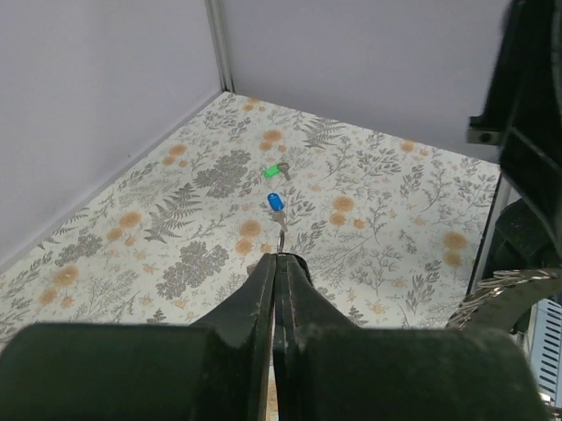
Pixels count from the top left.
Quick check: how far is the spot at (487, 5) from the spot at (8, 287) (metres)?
0.950 meters

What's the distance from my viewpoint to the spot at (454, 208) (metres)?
0.656 meters

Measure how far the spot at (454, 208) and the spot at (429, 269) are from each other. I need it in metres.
0.155 meters

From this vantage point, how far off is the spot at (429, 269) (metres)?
0.572 meters

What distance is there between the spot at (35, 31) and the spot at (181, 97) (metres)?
0.359 meters

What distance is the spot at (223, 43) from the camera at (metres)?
0.936 meters

